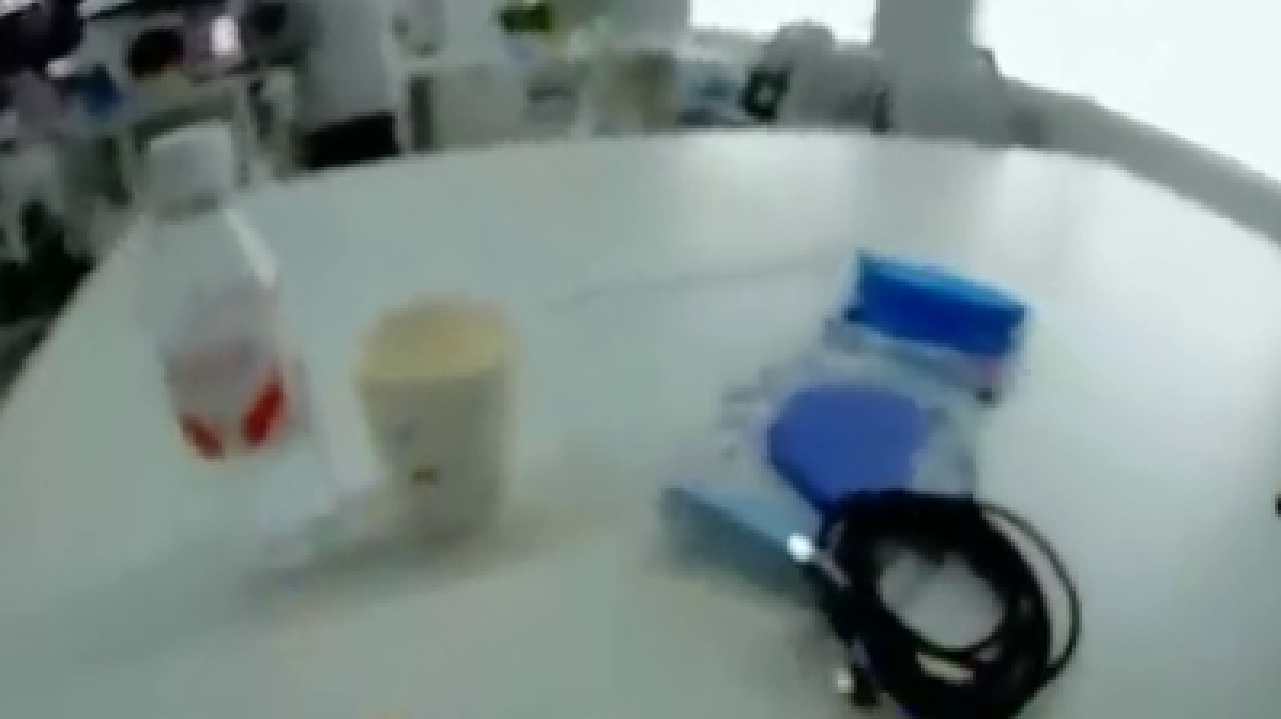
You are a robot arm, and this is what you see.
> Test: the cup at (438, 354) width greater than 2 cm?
Yes.
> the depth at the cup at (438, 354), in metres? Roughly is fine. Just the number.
0.25
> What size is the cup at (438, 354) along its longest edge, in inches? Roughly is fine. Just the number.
4
